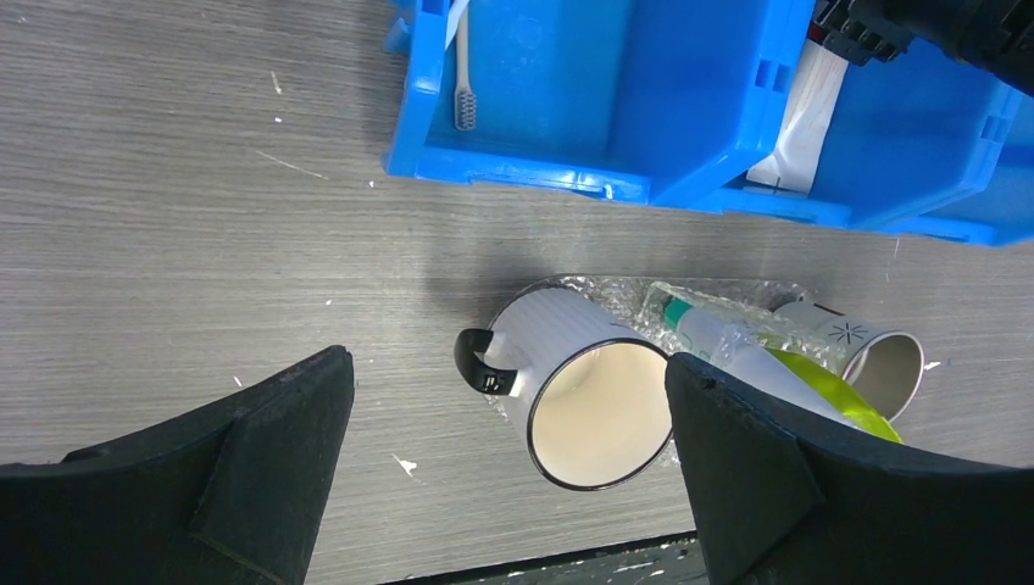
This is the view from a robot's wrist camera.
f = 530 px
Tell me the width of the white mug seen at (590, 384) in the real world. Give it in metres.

Just about 0.076 m.

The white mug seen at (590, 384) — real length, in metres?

Roughly 0.120 m.

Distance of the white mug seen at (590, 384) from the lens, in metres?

Looks like 0.354 m.

